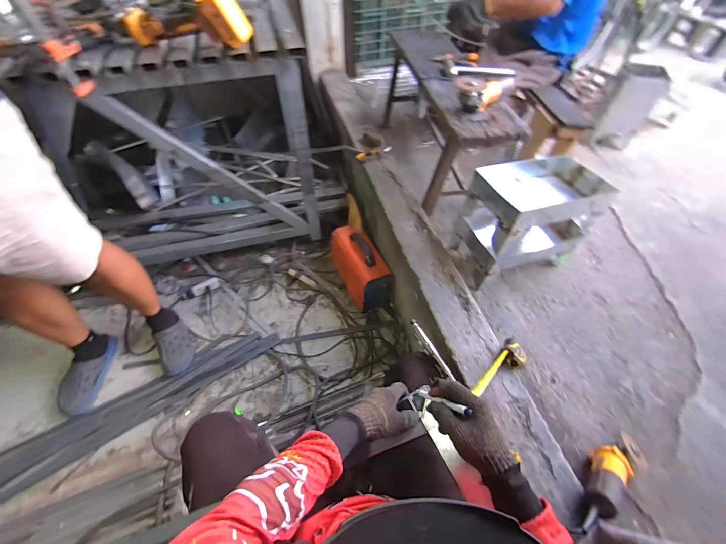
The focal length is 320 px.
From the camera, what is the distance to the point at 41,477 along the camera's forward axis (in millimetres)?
975

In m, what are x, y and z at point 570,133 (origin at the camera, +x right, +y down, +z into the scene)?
(0.809, -0.538, 1.248)

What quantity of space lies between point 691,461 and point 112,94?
1.728m

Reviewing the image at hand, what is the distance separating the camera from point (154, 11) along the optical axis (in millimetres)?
840

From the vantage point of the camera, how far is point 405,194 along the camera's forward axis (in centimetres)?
122.7

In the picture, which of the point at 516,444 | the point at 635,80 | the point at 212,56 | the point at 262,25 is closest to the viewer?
the point at 516,444

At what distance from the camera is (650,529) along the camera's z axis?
0.713m

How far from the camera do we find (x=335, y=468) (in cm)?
46.3

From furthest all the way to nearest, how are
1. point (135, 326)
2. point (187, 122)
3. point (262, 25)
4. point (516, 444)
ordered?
point (187, 122) > point (135, 326) > point (262, 25) > point (516, 444)

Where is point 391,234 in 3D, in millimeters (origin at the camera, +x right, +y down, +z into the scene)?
(101, -135, 1151)

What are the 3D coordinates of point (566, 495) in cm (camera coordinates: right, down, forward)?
(41.5, 45.7, 65.3)

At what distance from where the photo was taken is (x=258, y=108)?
5.768ft

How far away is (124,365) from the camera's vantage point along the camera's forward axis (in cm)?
118.2

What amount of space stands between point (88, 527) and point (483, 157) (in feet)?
6.467

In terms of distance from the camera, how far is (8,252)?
0.644m

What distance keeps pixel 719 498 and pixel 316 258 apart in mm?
1397

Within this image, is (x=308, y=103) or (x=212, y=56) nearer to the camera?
(x=212, y=56)

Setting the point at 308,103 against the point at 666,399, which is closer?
the point at 666,399

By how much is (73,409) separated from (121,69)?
3.478 feet

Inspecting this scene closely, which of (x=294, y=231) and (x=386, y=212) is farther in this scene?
(x=294, y=231)

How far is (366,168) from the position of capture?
129.6 centimetres

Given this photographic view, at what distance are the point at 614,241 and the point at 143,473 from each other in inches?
71.28

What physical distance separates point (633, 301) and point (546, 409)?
56.1cm
